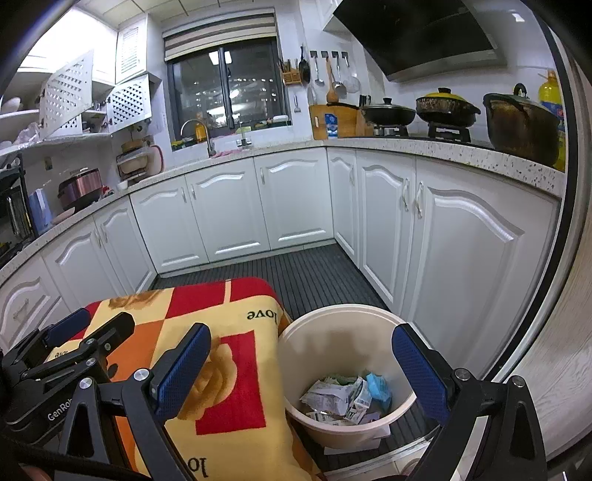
Operator: How far apart, point to point, are pixel (440, 112) and pixel (141, 145)? Report lengths in feet. Number only.
Robot: 6.9
Operator: How far from pixel (132, 144) is pixel (231, 102)? Report lengths in feet. Number only.
Robot: 3.1
Operator: distance from camera to pixel (157, 131)? Report lengths in feet. Number only.
Robot: 4.8
Operator: Which is at less depth: pixel (458, 298) or pixel (132, 144)?
Robot: pixel (458, 298)
Operator: Can you estimate how far pixel (115, 366) is from pixel (157, 131)? Report lengths in feet. Number only.
Robot: 6.6
Operator: Need to know the nearer one: pixel (440, 112) or pixel (231, 102).
Robot: pixel (440, 112)
